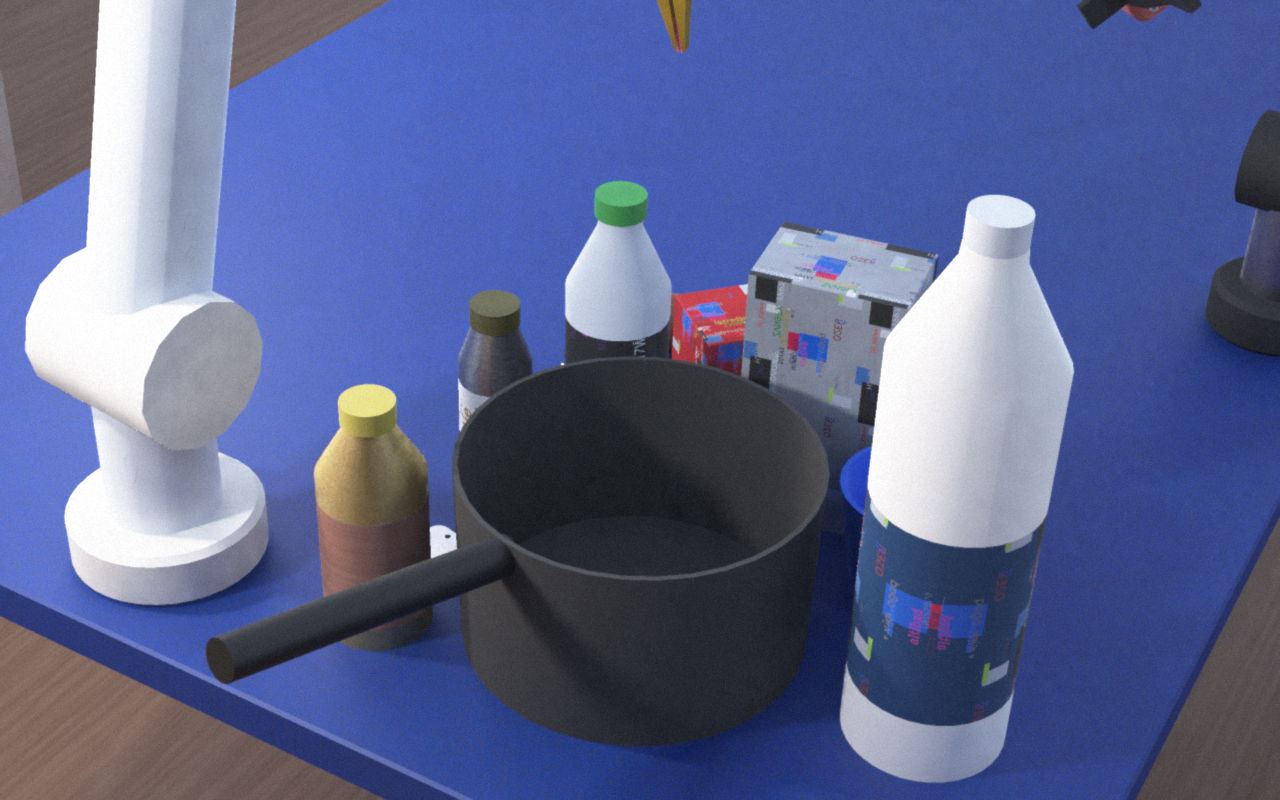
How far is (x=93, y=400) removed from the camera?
3.442 feet

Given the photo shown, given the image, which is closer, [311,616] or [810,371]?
[311,616]

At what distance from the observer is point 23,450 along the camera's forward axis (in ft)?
4.01

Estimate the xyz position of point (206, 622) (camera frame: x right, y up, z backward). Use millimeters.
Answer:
(-242, -124, -1095)

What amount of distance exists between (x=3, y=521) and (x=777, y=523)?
0.46 metres

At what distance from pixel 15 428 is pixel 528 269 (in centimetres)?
38.0

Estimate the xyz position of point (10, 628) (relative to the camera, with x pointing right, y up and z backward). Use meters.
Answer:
(-0.651, -0.236, -2.028)

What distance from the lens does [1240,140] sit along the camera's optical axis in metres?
1.63

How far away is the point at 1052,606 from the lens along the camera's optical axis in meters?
1.13

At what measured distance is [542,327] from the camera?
4.460 ft

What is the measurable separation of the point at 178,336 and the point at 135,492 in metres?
0.11

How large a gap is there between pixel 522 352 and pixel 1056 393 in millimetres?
369

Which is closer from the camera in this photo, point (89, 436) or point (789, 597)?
point (789, 597)

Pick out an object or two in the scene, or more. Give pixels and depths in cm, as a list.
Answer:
- pot (616, 507): 117.6 cm

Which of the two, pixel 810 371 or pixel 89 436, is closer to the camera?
pixel 810 371

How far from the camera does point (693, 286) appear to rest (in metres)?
1.41

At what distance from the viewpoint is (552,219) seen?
1486 mm

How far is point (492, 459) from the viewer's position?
1.10 meters
